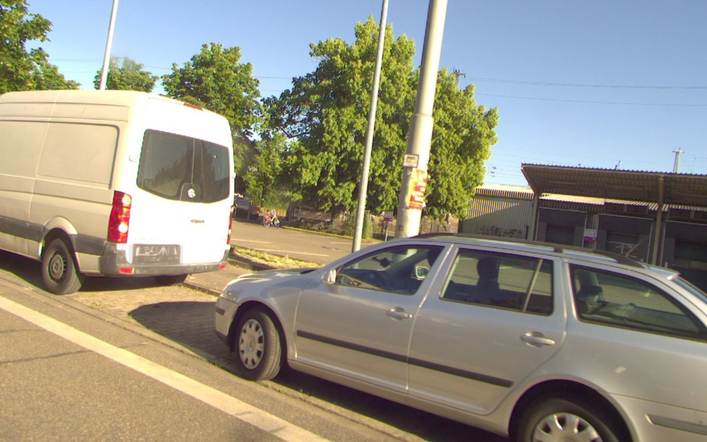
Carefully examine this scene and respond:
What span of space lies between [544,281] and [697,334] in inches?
34.2

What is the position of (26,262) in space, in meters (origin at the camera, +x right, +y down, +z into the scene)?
(-5.41, 0.66, 8.44)

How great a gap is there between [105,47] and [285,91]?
2723cm

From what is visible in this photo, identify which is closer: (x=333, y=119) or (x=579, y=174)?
(x=579, y=174)

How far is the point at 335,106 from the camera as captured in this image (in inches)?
1265

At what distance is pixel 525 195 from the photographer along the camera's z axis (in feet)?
117

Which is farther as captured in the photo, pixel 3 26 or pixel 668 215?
pixel 668 215

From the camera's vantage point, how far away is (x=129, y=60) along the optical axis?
39.4 m

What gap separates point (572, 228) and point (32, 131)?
27470 mm

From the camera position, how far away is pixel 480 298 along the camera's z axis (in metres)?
4.45

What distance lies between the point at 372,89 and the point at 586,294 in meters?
6.25

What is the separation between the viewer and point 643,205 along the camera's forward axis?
30.5 meters

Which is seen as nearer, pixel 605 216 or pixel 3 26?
pixel 3 26

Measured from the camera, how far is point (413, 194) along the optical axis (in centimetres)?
773

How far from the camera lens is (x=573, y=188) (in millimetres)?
28355

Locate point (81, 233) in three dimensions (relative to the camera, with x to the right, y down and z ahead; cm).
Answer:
(-334, 14, 626)

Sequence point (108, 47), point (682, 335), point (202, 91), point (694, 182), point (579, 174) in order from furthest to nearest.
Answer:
point (202, 91), point (579, 174), point (694, 182), point (108, 47), point (682, 335)

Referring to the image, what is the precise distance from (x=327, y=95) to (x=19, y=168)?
2766 centimetres

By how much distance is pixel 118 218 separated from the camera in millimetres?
5969

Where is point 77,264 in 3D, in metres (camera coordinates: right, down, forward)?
(-3.39, 0.51, 6.28)

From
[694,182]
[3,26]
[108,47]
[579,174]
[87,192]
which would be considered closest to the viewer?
[87,192]

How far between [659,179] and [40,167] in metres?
24.7

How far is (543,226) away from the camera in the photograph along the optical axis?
94.6 ft
